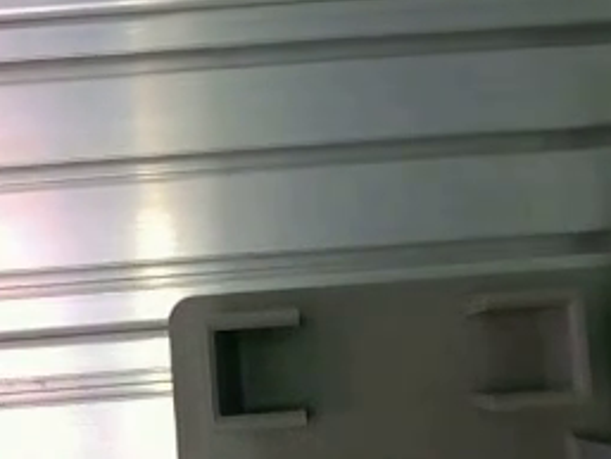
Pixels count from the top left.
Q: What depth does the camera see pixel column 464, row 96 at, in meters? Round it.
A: About 0.36 m.
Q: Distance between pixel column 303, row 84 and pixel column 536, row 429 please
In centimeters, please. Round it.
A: About 15 cm.
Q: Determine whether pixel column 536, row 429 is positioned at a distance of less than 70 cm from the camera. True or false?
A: True.
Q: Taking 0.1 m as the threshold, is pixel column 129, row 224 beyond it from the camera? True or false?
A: True.
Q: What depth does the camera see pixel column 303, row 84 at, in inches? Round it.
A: About 14 in.
